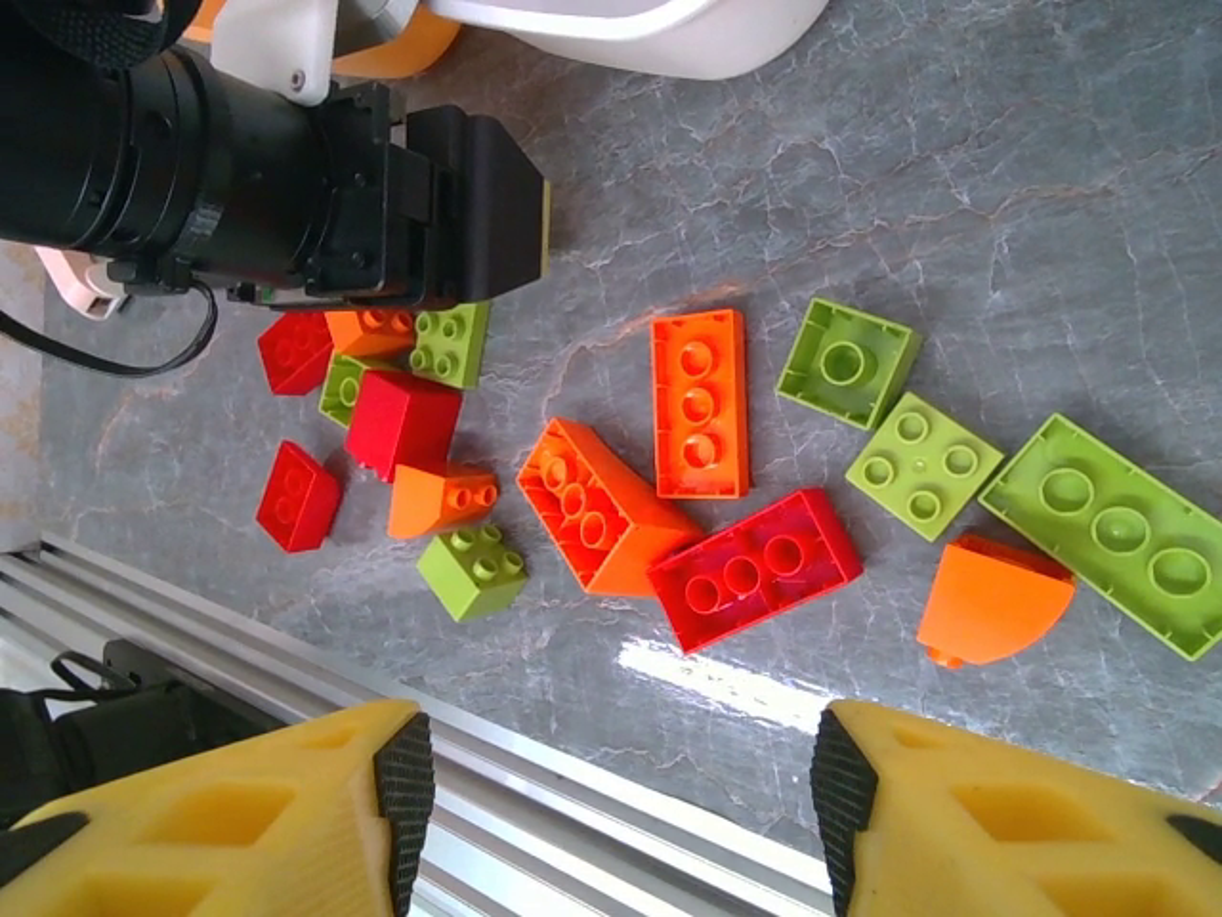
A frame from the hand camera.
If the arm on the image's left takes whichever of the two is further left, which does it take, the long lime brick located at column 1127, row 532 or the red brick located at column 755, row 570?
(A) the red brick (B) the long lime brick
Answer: (A) the red brick
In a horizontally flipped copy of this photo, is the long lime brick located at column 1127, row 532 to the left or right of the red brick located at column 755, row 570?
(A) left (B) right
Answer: (A) left
